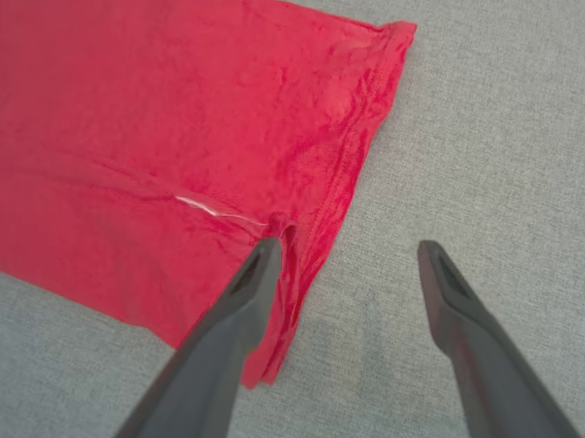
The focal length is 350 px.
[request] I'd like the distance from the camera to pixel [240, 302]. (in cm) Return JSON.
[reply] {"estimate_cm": 8.2}
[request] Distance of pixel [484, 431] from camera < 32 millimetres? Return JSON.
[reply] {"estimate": false}
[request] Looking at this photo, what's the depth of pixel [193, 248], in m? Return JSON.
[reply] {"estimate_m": 0.212}
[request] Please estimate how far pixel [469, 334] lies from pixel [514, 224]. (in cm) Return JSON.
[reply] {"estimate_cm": 16.6}
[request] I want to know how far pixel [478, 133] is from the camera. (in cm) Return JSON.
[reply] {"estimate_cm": 21.8}
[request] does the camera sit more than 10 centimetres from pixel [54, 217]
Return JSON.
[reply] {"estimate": true}
